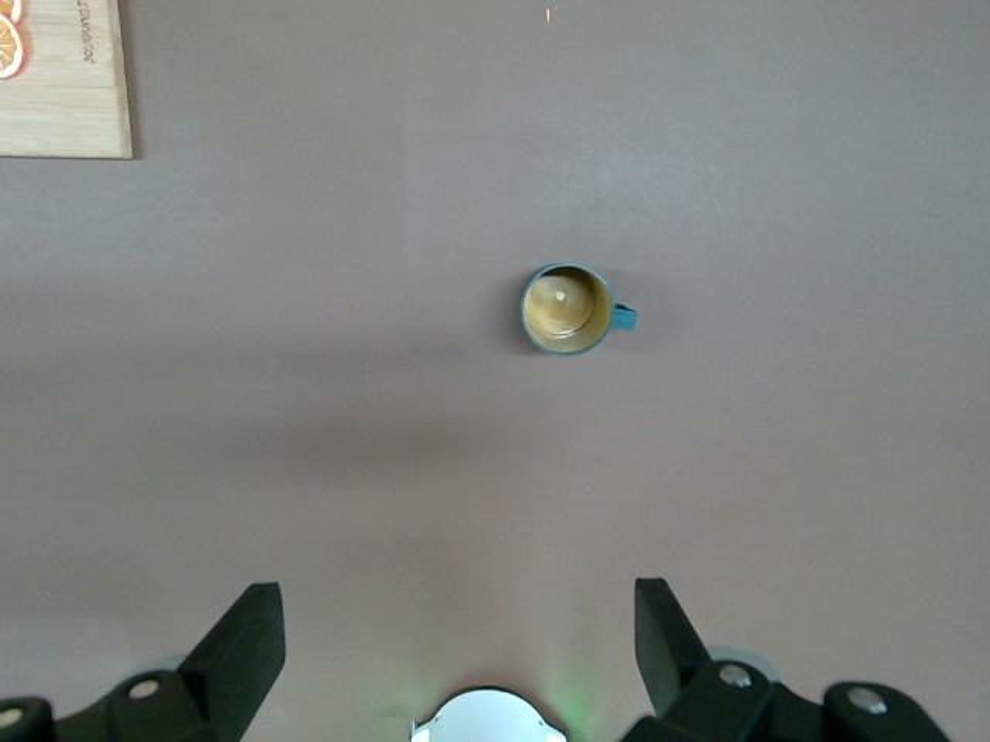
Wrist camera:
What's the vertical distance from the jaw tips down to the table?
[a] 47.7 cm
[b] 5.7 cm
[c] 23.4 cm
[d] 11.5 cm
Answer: [a]
